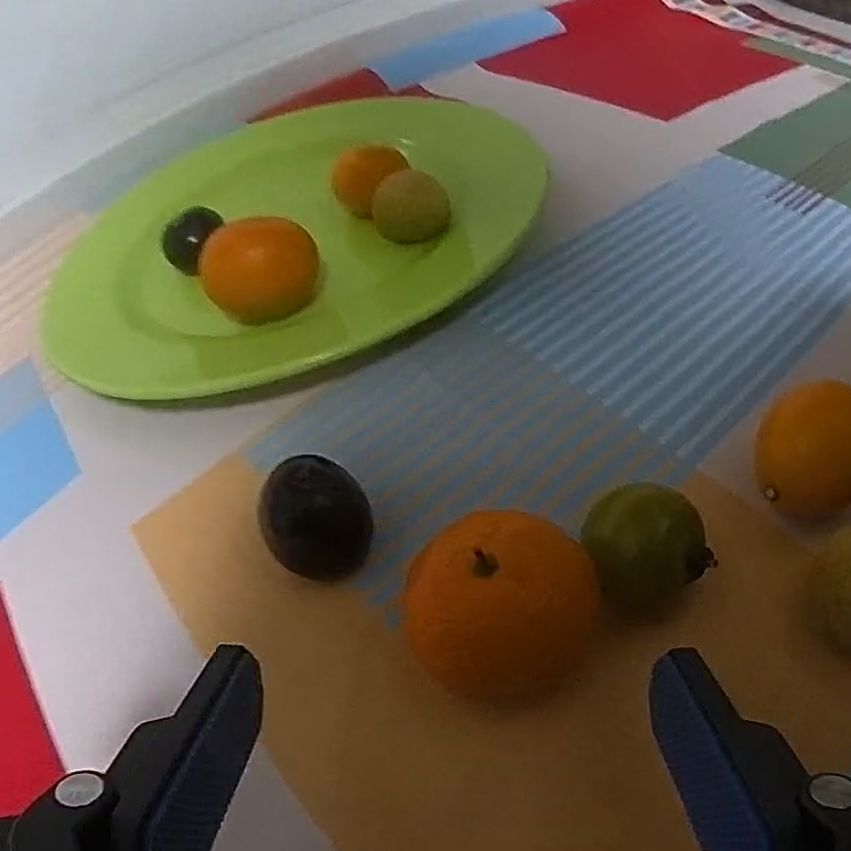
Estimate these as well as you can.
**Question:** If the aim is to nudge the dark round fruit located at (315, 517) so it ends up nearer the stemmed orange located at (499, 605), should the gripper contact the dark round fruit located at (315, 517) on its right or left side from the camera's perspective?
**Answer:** Left

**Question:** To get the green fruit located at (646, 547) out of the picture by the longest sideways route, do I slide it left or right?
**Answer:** Left

